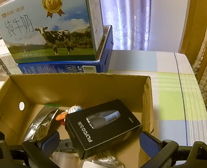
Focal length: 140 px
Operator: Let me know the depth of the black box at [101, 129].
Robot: Estimated at 24.0 cm.
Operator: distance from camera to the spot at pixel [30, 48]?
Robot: It's 35.1 cm away.
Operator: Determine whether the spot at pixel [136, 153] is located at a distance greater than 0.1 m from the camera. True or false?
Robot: True.
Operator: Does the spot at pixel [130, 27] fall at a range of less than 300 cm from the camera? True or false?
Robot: True.
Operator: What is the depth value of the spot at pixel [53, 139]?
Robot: I'd say 10.7 cm.
